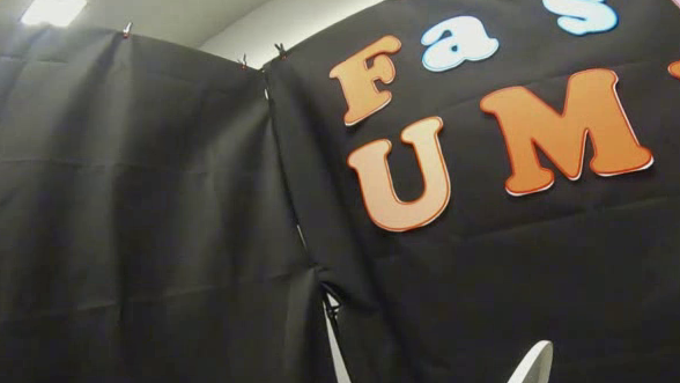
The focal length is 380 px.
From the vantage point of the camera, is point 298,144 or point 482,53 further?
point 298,144

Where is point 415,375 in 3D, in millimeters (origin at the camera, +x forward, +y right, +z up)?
(1121, 245, -708)

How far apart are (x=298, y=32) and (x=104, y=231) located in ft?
4.264

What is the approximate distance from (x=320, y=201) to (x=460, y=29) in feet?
2.780

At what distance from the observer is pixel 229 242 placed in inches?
45.49

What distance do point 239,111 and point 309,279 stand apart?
79.9 centimetres

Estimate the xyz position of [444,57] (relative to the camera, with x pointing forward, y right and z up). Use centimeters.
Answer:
(112.4, 30.0, 51.1)

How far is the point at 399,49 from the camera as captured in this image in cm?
124.5

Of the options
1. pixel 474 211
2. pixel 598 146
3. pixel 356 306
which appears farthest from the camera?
pixel 356 306

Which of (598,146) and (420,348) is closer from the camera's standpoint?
(598,146)

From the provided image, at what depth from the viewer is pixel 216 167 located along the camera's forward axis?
1254 millimetres

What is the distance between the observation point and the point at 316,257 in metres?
1.387

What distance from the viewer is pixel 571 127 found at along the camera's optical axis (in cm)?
83.6

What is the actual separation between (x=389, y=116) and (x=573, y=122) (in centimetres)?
57.5

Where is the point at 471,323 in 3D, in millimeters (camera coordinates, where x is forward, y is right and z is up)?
(971, 373, -424)

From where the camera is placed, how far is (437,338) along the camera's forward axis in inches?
41.19

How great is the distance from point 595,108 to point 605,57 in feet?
0.650

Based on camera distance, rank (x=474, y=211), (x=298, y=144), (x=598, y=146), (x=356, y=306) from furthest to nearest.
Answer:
(x=298, y=144), (x=356, y=306), (x=474, y=211), (x=598, y=146)

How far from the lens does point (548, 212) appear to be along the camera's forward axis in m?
0.856

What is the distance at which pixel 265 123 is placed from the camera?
1.549 meters

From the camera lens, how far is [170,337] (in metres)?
0.846

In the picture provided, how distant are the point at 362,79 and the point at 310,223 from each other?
0.635 metres

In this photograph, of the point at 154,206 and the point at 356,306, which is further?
the point at 356,306
